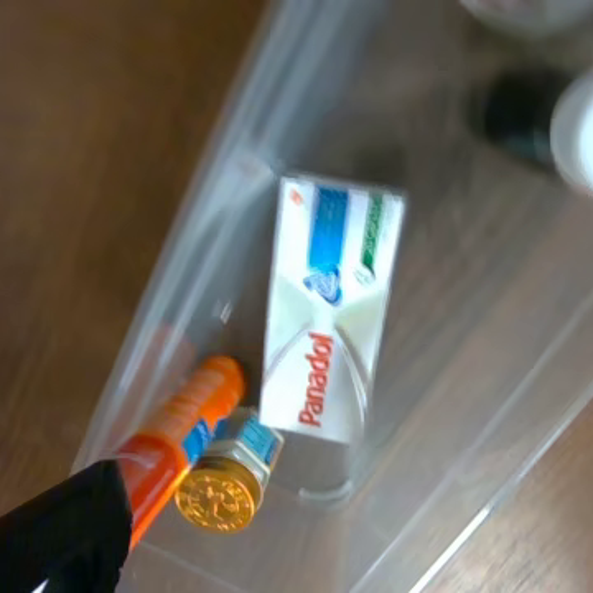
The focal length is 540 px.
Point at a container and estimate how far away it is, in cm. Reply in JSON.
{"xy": [552, 270], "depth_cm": 25.1}
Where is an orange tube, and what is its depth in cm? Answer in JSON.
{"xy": [157, 453], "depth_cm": 20.0}
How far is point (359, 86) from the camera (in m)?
0.229
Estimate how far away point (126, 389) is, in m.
0.292
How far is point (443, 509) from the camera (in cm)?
30.5
